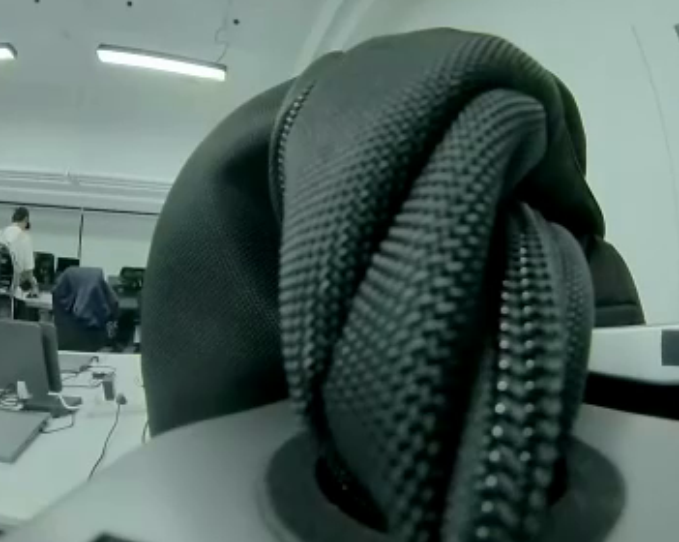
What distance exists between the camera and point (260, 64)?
103.70 inches

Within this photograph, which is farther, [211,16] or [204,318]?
[211,16]

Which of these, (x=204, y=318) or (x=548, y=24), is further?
(x=548, y=24)

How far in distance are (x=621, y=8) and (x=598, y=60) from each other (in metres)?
0.18

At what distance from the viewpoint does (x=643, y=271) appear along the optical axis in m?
0.43

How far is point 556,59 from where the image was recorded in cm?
56.8

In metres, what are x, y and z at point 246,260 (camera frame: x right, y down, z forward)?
(-0.033, -0.003, 0.107)

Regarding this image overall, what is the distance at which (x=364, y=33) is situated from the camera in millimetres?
1974

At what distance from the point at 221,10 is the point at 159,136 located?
5.040 ft

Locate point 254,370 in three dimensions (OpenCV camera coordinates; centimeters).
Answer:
(-2.9, 3.3, 10.0)

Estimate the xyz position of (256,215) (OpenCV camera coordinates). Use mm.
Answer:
(-30, -19, 106)

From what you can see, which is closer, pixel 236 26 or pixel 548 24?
pixel 548 24

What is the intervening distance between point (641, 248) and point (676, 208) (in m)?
0.12

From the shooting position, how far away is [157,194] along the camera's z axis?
10.184ft

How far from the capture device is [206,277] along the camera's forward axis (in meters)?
0.11

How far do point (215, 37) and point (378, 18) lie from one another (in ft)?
5.21

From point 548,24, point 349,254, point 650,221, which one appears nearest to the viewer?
point 349,254

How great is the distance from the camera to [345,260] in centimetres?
6.6

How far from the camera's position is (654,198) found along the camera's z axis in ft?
1.27

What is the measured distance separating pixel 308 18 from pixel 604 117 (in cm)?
257.3

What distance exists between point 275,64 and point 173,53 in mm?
1074

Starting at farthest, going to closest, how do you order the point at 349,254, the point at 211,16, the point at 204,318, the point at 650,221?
the point at 211,16, the point at 650,221, the point at 204,318, the point at 349,254

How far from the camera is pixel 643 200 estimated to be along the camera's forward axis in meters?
0.41
